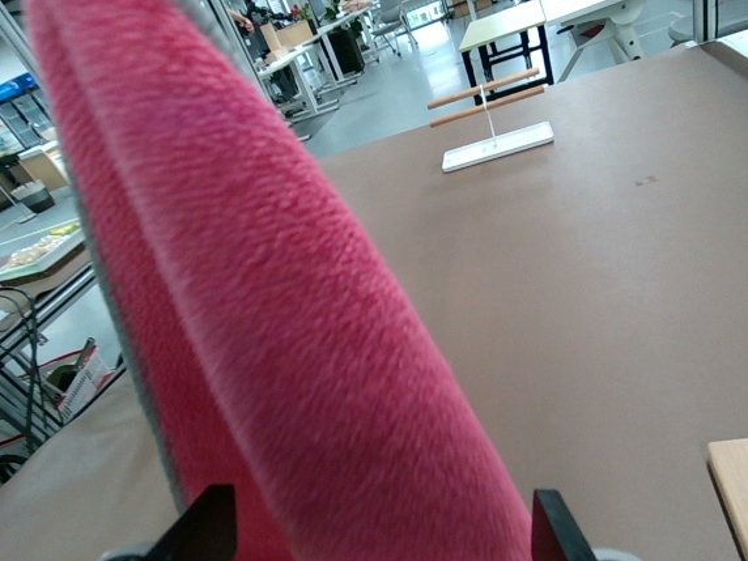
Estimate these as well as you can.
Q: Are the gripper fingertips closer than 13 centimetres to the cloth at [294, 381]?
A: yes
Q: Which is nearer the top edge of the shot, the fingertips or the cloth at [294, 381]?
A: the cloth at [294, 381]
